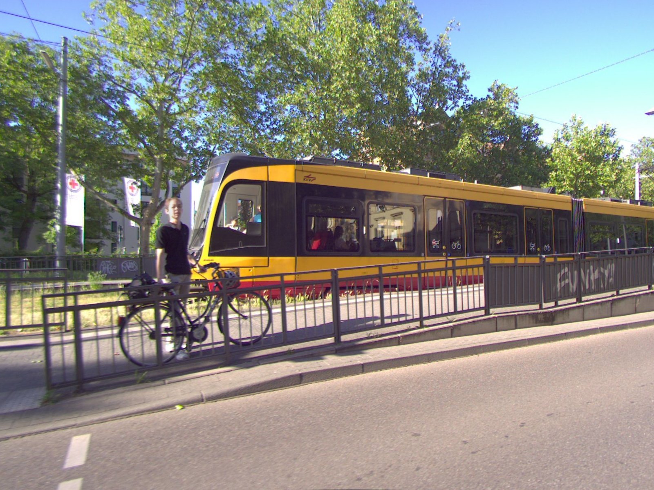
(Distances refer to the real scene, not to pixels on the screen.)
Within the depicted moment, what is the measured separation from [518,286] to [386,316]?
98.8 inches

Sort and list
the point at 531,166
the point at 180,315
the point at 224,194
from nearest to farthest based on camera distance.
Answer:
the point at 180,315
the point at 224,194
the point at 531,166

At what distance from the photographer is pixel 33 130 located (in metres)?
24.3

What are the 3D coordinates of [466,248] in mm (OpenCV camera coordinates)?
(4073, 81, 11449)

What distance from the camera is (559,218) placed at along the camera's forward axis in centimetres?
1347

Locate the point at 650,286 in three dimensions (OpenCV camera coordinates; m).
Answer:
(7.48, 0.93, 8.81)

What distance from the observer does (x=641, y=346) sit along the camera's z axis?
5856 mm

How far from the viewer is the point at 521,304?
24.4ft

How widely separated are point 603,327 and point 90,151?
25.4 metres

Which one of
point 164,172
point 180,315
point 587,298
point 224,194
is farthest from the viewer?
point 164,172

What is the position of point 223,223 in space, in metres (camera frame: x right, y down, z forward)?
(-2.63, -0.52, 10.51)

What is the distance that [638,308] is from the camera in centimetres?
849

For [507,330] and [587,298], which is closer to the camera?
[507,330]

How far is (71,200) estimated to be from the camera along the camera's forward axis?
33643 millimetres

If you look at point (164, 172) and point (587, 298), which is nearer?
point (587, 298)

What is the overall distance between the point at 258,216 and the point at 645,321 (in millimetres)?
8184

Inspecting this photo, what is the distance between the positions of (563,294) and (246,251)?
6470 mm

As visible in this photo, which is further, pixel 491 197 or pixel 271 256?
pixel 491 197

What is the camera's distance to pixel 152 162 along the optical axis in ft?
90.7

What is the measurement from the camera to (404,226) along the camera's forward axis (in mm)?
10424

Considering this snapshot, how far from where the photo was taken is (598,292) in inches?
326

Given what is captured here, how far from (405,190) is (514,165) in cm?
3032

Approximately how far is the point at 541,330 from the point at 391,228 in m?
5.27
